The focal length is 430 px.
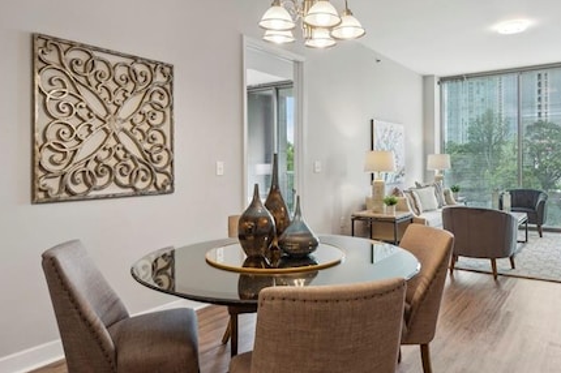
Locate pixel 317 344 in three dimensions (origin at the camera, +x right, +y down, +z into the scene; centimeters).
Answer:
(10, 40, 111)

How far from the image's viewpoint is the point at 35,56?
2476 mm

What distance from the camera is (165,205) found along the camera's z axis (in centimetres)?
320

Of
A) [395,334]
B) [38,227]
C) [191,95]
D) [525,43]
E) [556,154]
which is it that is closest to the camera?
[395,334]

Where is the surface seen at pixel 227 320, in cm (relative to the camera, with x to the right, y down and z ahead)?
(-38, 97, 324)

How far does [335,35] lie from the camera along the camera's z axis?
230 cm

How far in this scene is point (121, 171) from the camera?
292cm

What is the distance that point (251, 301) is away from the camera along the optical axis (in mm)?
1404

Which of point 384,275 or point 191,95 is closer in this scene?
point 384,275

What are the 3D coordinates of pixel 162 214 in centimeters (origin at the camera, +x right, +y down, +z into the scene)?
(-84, 20, 319)

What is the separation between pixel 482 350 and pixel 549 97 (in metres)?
5.80

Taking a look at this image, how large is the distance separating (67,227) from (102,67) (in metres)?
1.01

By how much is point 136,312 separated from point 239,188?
1254 mm

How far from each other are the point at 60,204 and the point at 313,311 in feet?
6.83

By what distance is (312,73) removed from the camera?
4.64m

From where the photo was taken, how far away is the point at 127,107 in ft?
9.57

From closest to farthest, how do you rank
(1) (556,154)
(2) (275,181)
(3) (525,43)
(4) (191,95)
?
1. (2) (275,181)
2. (4) (191,95)
3. (3) (525,43)
4. (1) (556,154)

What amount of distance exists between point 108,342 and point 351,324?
99 centimetres

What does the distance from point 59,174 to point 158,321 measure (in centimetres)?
120

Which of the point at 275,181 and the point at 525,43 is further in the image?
the point at 525,43

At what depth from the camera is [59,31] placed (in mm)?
2585

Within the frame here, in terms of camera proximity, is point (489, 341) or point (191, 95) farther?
point (191, 95)

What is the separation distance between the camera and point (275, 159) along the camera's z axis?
2.02m
